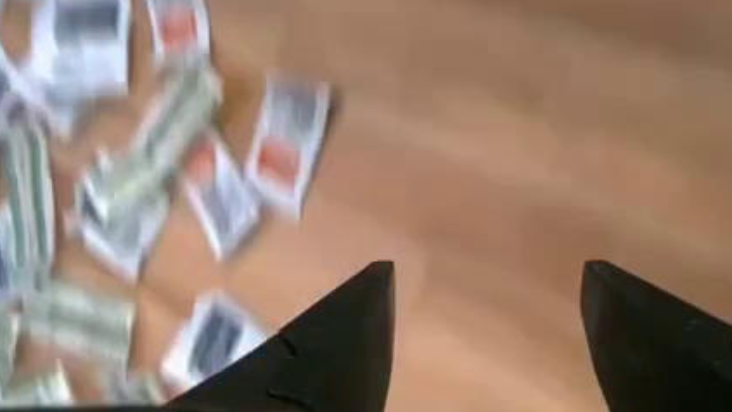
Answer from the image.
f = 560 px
Which is nearer in depth, the surface at <513, 217> or the surface at <319, 141>?
a: the surface at <319, 141>
b: the surface at <513, 217>
Answer:
b
In terms of distance to the camera, which is greater: the surface at <682, 328> or the surface at <253, 38>?
a: the surface at <253, 38>
b: the surface at <682, 328>
Answer:
a
When you look at this picture and think about how far things are from the camera, which would you say is nearer, the surface at <18, 6> or the surface at <443, 104>?
a: the surface at <443, 104>
b: the surface at <18, 6>
Answer:
a
Are the camera and the surface at <449, 246> separated by more than 10 centimeters?
a: No
b: Yes
Answer:
b
Straight-line distance, the surface at <443, 104> to the surface at <253, 38>?
a: 9.5 centimeters
b: 4.9 centimeters
Answer:
a
Can you measure the surface at <449, 246> to the surface at <682, 328>?
a: 23.2 centimeters
b: 14.4 centimeters
Answer:
b
